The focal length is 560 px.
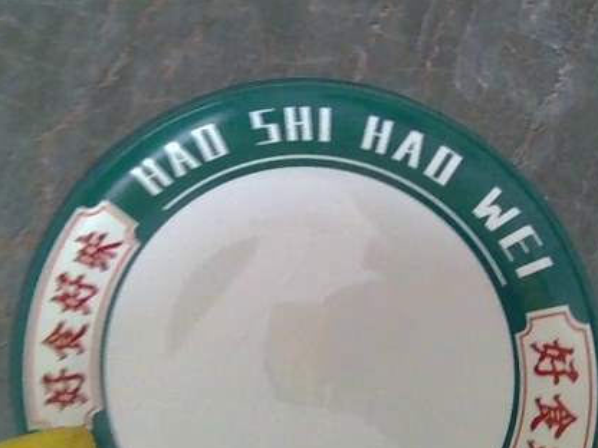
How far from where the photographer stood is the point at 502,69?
176 mm

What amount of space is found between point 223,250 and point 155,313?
3.1cm

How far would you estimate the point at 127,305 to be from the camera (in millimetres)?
188

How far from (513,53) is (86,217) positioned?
5.71 inches

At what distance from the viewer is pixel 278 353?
181 millimetres

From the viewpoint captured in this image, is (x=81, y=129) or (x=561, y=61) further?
(x=81, y=129)

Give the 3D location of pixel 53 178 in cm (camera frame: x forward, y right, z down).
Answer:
(20.5, -8.6, -1.6)

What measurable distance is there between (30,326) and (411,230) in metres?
0.124

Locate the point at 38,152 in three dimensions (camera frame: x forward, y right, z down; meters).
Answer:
(0.206, -0.092, -0.025)

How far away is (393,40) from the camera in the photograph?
0.183 m

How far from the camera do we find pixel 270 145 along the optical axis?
0.583 ft

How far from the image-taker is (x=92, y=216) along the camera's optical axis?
0.601ft

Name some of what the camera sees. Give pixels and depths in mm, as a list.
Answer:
- tabletop (97, 35): 204 mm
- green-rimmed plate (312, 351): 179 mm

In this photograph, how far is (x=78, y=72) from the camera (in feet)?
0.672

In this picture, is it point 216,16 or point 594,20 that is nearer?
point 594,20

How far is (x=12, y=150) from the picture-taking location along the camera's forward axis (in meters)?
0.208

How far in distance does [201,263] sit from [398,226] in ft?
0.212
